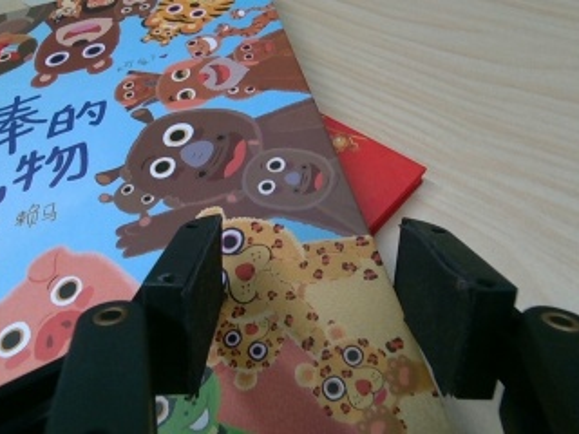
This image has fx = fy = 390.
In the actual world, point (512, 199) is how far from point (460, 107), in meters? roughly 0.051 meters
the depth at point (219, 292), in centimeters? roughly 9.3 centimeters
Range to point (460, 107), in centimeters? roughly 17.7 centimeters
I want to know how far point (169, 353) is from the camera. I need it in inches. roughly 2.7 inches
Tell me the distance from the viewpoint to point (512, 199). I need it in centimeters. roughly 14.9 centimeters
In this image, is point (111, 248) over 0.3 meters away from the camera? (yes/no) no
